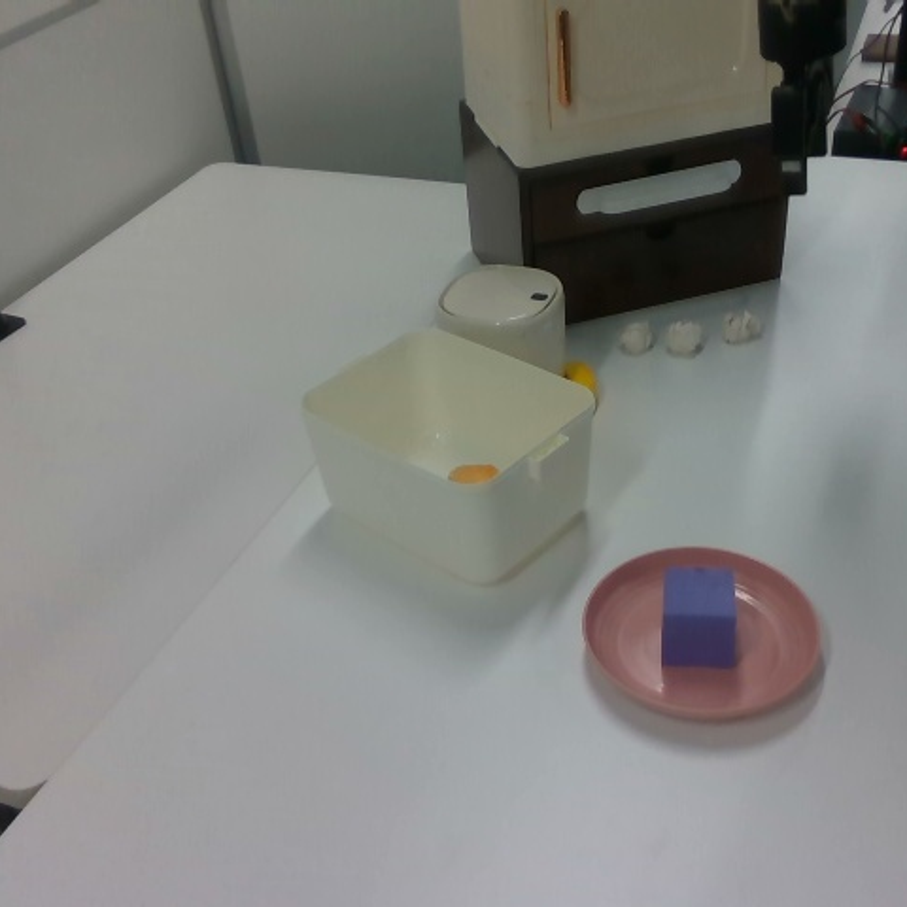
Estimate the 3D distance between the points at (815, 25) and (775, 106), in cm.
7.2
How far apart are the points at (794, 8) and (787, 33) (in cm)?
4.3
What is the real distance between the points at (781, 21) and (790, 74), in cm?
4.6
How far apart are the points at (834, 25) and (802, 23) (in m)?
0.030
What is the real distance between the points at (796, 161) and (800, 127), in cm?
4.0
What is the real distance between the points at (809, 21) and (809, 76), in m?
0.051
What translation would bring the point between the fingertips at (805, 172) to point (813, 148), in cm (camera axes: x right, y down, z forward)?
1.5, -3.1, 2.8
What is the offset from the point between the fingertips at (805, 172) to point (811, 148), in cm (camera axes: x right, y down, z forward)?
1.3, -3.1, 2.9
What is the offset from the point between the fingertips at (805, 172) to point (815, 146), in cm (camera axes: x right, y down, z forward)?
1.6, -3.2, 2.6
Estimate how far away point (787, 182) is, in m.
1.043
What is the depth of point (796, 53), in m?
0.992
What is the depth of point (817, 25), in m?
0.977
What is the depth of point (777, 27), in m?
0.988
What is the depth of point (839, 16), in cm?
98.4
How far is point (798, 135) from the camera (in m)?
0.997
